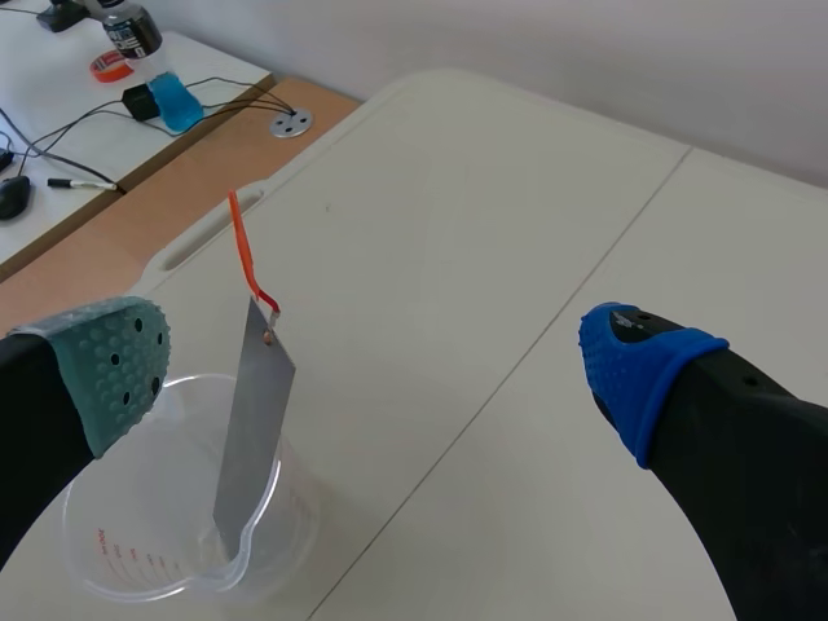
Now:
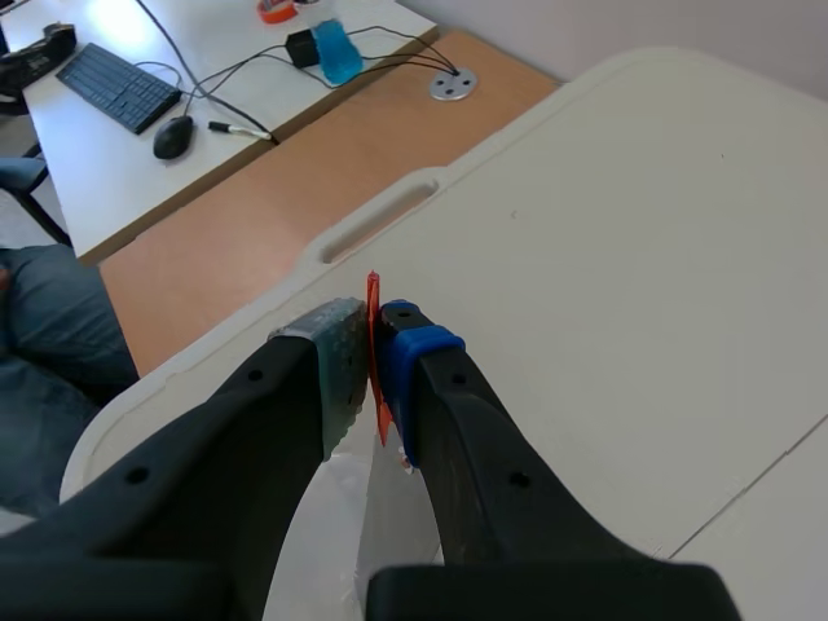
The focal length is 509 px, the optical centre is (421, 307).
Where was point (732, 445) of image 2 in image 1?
[501, 345]
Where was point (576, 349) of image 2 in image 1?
[383, 301]
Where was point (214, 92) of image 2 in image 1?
[50, 150]
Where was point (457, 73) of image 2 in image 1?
[294, 112]
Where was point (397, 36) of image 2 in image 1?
[235, 85]
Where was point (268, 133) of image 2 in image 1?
[113, 184]
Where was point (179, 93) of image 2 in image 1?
[10, 155]
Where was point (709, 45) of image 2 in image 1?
[487, 69]
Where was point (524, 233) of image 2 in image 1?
[336, 220]
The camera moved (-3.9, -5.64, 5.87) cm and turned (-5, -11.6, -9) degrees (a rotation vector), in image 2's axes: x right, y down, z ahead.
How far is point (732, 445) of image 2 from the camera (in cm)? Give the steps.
Same point in image 1: (501, 345)
Lens distortion: small
Corrected for the turn = (501, 345) rotated by (5, 11.6, 9) degrees = (607, 322)
Shift in x = 607 − 732 = -125 px
Pixels from centre = 607 − 421 = 186 px
Depth = (focal length × move right − pixels from centre × move ahead) / shift = (509 × (-3.9) − 186 × 5.87) / (-125) = (-1985.1 − 1091.82) / (-125) = -3076.92 / (-125) = 24.6 cm
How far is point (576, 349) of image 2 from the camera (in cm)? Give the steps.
Same point in image 1: (383, 301)
Lens distortion: small
Corrected for the turn = (383, 301) rotated by (5, 11.6, 9) degrees = (491, 259)
Shift in y = 259 − 349 = -90 px
Pixels from centre = 259 − 307 = -48 px
Depth = (focal length × move down − pixels from centre × move ahead) / shift = (509 × (-5.64) − (-48) × 5.87) / (-90) = (-2870.76 − (-281.76)) / (-90) = -2589 / (-90) = 28.8 cm
